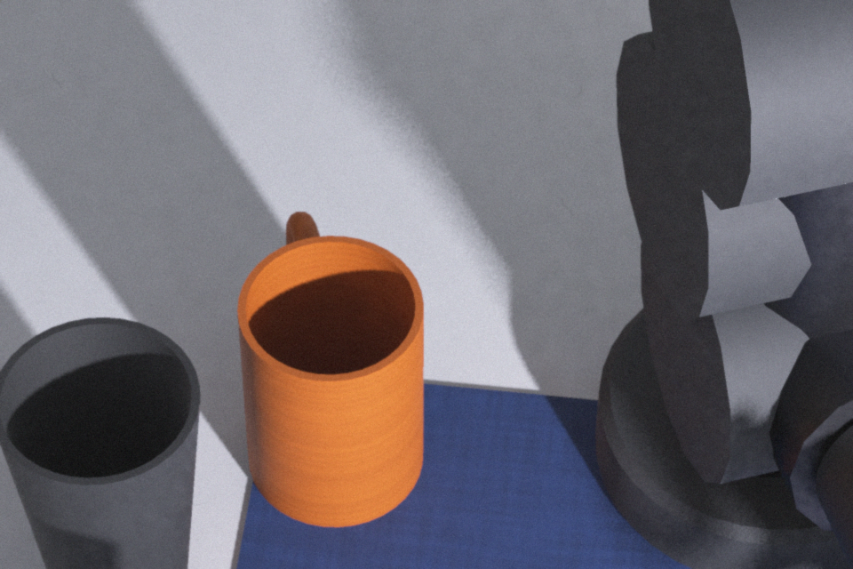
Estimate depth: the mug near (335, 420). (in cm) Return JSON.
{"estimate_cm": 105.2}
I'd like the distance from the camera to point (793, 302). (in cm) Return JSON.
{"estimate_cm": 97.8}
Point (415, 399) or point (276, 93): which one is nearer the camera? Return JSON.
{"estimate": "point (415, 399)"}
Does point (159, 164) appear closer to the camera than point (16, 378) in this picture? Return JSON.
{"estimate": false}
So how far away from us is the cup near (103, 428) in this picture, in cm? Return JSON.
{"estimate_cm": 107.0}
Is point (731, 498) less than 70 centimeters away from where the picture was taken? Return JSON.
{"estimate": false}
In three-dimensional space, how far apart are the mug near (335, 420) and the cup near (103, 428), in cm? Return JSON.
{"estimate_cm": 8.6}
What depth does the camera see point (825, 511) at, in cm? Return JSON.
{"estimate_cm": 97.9}
